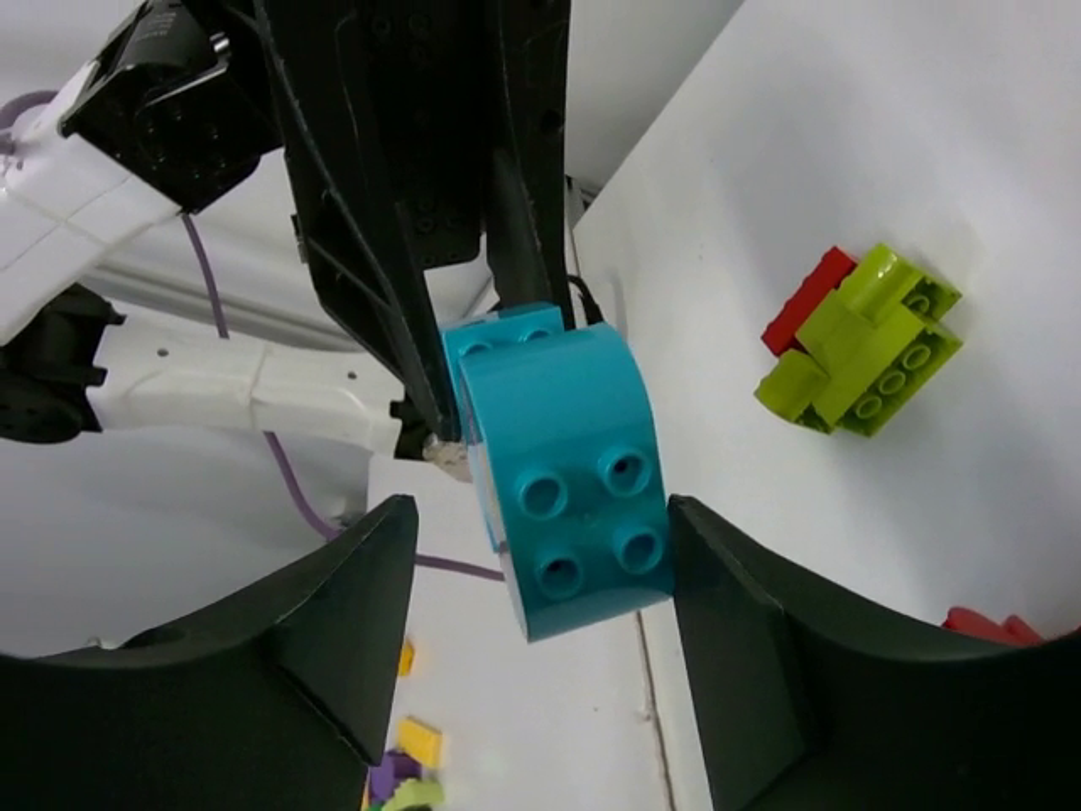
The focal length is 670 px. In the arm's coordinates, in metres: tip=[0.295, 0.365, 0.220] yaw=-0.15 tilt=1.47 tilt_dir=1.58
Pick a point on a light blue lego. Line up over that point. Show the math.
Light blue lego: at (558, 418)
Spot straight below the gripper: (1036, 624)
Offset right in the picture ≈ 0.030 m (as if seen from straight overhead; perspective puts the point's pixel left of the landing spot)
Offset up in the picture ≈ 0.005 m
Picture right, in the arm's axes = (cos(yaw), sin(yaw)) = (cos(-0.15), sin(-0.15)) = (0.989, -0.149)
Picture up, in the arm's axes = (-sin(yaw), cos(yaw)) = (0.149, 0.989)
Move = offset right × picture right + offset up × picture up = 0.030 × (0.989, -0.149) + 0.005 × (0.149, 0.989) = (0.030, 0.000) m
Target = tip + move = (0.295, 0.365) + (0.030, 0.000) = (0.325, 0.365) m
Distance to move = √(0.030² + 0.000²) = 0.030 m
Lined up before moving (within 0.02 m)? 0.030 ≥ 0.02, so no
